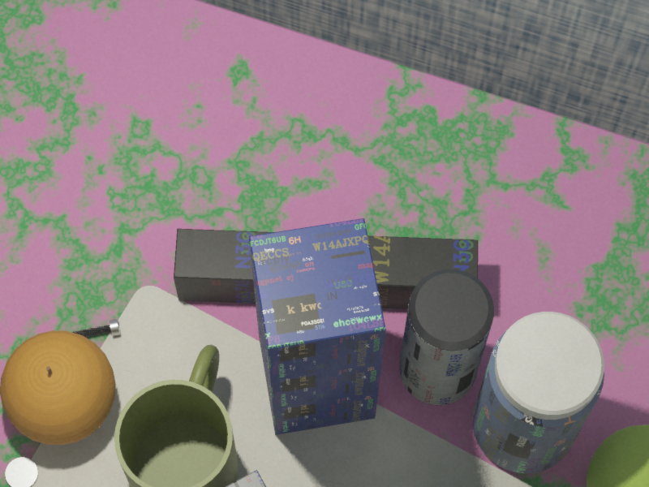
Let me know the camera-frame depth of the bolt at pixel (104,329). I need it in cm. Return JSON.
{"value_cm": 119.9}
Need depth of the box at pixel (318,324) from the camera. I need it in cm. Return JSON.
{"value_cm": 100.2}
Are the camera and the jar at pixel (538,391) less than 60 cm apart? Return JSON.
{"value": false}
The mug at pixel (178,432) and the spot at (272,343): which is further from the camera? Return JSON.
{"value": "mug at pixel (178,432)"}
